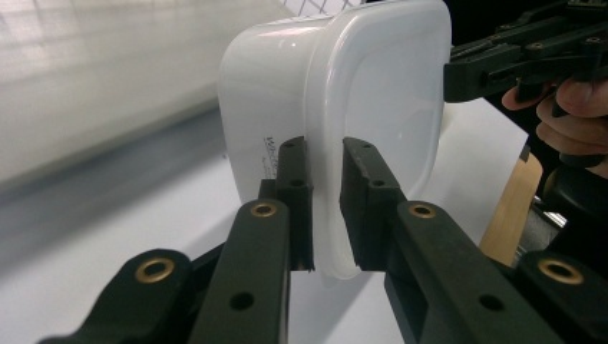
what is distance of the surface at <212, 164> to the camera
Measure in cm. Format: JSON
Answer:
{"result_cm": 22.8}
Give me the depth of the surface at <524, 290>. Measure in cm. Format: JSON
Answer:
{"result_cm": 5.9}
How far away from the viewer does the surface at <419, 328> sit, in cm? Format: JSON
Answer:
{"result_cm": 6.6}
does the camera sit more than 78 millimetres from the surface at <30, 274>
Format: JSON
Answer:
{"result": true}
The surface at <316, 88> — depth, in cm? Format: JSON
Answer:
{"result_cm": 10.7}
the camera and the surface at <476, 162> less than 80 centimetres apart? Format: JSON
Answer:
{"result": true}
